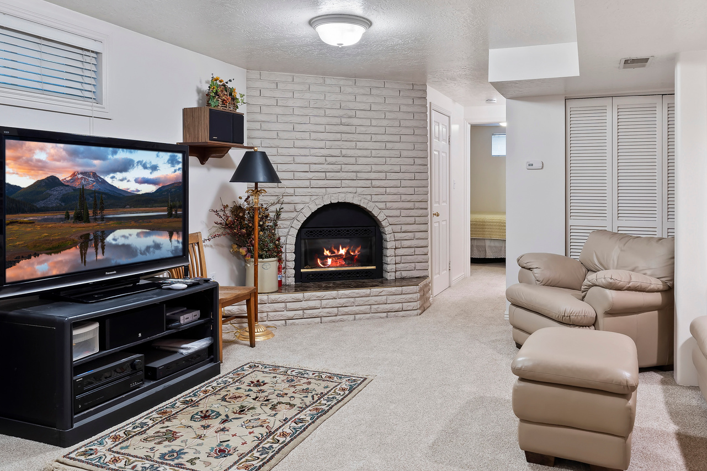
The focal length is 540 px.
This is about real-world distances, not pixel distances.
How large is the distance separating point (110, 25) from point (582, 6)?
3099 millimetres

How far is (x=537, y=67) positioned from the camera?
4270 millimetres

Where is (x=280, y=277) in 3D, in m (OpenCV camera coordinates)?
(-0.72, 0.40, 5.44)

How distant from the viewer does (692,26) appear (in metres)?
2.84

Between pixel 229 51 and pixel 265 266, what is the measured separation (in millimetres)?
1935

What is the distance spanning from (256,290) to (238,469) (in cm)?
213

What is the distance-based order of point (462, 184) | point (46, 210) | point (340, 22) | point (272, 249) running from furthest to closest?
point (462, 184) > point (272, 249) > point (340, 22) > point (46, 210)

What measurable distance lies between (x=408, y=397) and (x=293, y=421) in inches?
28.7

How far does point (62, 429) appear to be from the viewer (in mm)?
2801

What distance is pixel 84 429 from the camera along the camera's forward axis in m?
2.87

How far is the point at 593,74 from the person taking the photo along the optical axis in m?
4.19

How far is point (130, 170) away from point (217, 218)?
5.13 feet

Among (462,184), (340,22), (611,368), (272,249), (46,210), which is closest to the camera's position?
(611,368)

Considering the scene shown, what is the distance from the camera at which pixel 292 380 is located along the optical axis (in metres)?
3.64

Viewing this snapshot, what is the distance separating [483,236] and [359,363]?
5.45 metres

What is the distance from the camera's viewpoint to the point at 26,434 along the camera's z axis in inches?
114

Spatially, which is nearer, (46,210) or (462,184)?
(46,210)

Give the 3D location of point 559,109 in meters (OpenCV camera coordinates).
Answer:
(1.97, -1.21, 5.05)

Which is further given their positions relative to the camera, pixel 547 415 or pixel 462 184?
pixel 462 184

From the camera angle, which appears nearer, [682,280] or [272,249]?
[682,280]

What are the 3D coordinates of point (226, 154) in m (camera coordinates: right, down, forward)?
(-1.16, -0.75, 5.00)

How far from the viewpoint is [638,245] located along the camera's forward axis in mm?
4161

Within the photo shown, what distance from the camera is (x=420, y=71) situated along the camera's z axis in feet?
16.9
